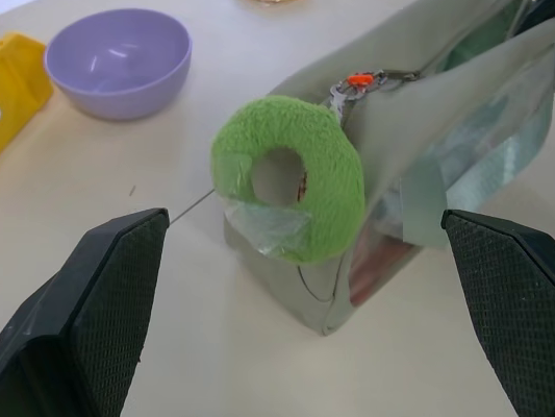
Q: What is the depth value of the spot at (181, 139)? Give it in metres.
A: Its depth is about 0.382 meters.
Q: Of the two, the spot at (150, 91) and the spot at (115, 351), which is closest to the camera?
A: That's the spot at (115, 351).
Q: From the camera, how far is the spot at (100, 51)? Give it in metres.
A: It's about 0.420 meters away.
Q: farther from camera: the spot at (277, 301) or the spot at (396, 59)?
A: The spot at (277, 301) sits farther back.
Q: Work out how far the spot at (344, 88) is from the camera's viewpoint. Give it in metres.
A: Looks like 0.184 meters.
